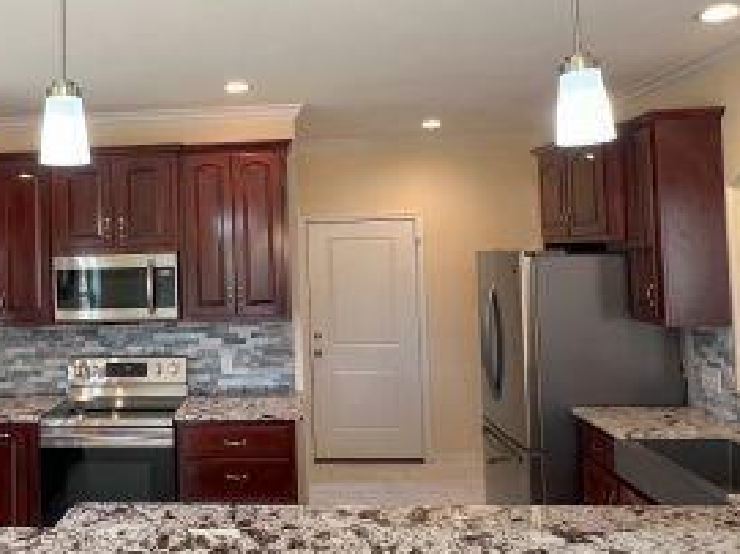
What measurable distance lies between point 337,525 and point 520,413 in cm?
263

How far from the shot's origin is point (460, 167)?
5.91m

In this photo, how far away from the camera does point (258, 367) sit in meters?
4.37

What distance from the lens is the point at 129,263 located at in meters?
3.97

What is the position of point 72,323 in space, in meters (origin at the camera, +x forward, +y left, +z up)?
(4.07, 1.74, -0.27)

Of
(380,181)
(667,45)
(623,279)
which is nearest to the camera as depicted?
(667,45)

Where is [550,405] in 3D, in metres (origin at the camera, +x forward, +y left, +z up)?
(4.02, -0.84, -0.63)

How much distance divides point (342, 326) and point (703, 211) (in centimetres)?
294

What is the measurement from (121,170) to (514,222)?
3.16 m

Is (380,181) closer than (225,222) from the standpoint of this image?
No

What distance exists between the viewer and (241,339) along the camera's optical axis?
4.36 metres

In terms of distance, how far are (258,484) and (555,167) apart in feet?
7.95

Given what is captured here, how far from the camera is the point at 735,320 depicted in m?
3.67

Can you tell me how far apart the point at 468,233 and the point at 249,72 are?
9.63 ft

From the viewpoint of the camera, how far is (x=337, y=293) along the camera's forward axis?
5944 millimetres

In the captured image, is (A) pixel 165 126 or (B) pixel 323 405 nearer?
(A) pixel 165 126

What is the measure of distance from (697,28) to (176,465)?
9.95 ft

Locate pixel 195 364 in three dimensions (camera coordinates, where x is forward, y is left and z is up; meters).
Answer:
(4.32, 1.06, -0.51)

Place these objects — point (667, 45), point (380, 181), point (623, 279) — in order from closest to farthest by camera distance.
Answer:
point (667, 45) → point (623, 279) → point (380, 181)

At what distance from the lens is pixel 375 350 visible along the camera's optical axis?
600cm

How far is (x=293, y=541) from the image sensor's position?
5.12ft

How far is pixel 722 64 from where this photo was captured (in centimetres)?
365
